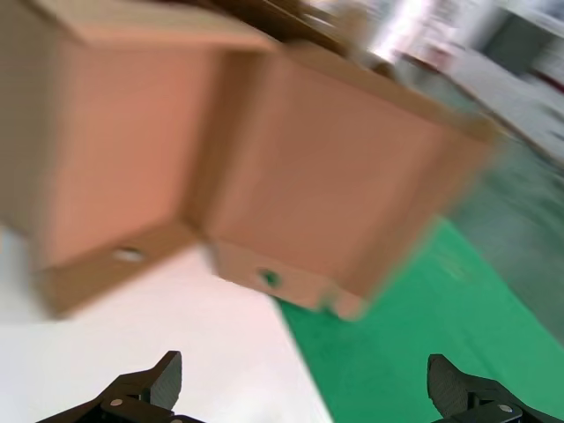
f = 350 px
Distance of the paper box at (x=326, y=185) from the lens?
35.9 cm.
